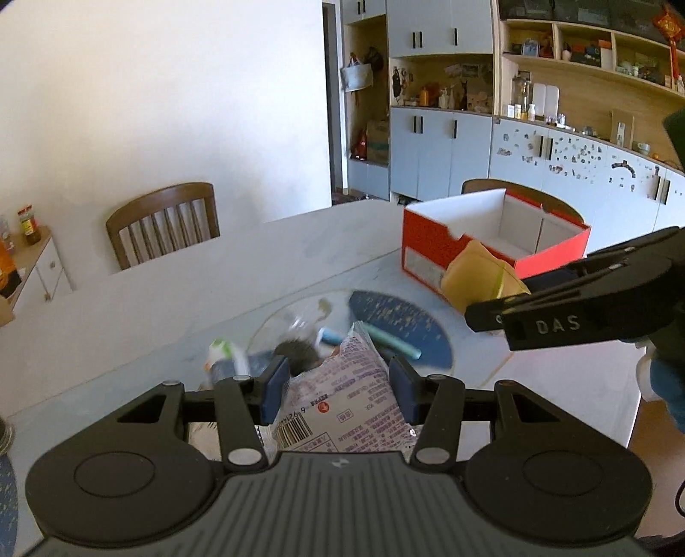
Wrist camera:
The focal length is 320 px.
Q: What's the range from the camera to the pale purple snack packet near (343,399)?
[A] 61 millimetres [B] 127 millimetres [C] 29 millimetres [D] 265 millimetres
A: B
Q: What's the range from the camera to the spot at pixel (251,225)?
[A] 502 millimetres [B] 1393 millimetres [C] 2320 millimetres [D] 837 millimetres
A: B
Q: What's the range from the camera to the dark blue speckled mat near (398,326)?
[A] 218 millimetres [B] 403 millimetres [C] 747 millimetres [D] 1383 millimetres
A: B
